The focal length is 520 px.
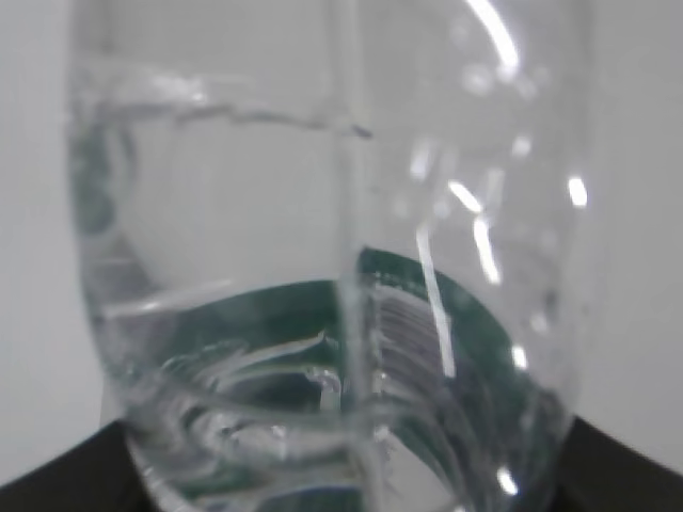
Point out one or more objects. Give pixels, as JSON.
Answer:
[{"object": "dark green label", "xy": [482, 339]}]

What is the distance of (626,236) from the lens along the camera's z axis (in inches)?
13.29

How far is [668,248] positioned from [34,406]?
42.6 centimetres

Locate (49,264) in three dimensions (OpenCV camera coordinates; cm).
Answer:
(-21.5, 2.0, 38.5)

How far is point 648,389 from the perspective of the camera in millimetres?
324

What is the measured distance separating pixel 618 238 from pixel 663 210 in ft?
0.102

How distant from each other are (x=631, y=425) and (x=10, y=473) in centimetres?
38.5

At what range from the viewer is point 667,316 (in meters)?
0.326

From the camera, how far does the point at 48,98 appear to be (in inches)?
15.92

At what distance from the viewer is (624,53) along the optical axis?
348 mm

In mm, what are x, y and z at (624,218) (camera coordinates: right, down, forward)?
(180, -12, 339)

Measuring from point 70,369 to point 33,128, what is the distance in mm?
181

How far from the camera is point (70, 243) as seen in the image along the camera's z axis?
41.6 cm

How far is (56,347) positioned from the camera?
38.6cm

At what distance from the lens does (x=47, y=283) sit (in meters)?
0.382
